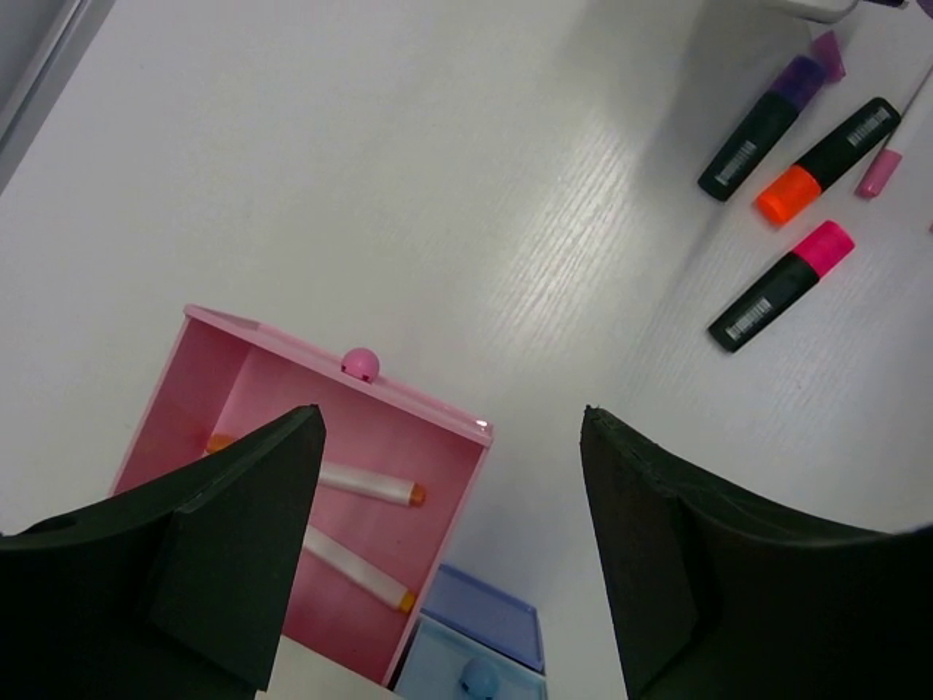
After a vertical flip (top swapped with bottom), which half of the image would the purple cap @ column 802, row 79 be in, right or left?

right

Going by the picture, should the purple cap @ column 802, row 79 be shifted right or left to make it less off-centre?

left

